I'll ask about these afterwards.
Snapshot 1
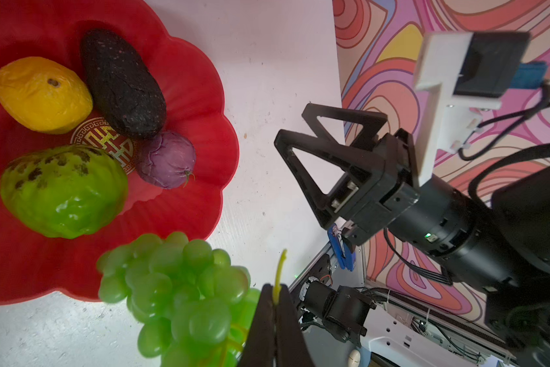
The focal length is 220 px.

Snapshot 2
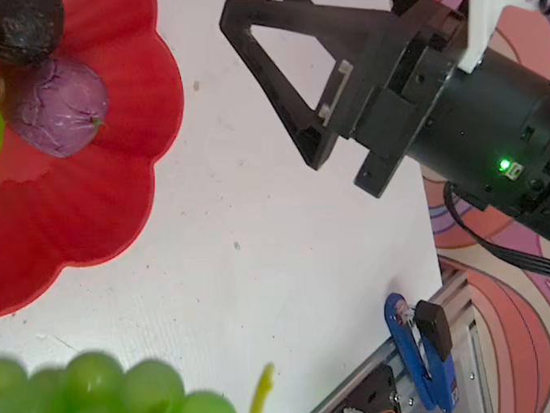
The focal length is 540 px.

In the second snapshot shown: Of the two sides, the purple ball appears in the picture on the left.
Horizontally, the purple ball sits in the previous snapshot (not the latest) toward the left.
